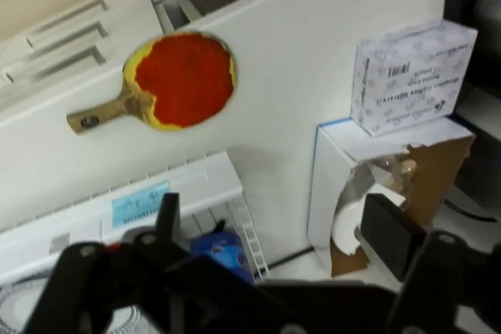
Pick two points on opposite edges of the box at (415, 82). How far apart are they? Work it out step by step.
Real size: about 14.6 cm
Edge pixels: (402, 31), (426, 120)
Apparent size = sqrt((426 - 402)^2 + (120 - 31)^2) = 92 px
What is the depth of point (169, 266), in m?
0.10
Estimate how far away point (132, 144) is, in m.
0.54
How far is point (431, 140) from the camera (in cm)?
52.1
